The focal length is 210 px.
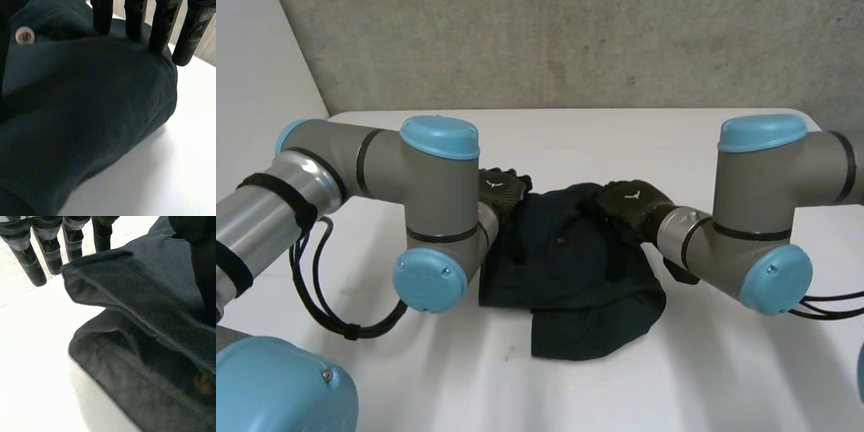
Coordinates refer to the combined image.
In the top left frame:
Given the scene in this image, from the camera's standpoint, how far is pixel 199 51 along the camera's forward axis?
57.9cm

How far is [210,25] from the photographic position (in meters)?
0.547

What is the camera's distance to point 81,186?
278 millimetres

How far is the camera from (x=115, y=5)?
72.8 centimetres

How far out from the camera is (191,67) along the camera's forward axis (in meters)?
0.520

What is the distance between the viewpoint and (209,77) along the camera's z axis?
499 millimetres

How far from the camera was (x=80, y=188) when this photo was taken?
0.276 m
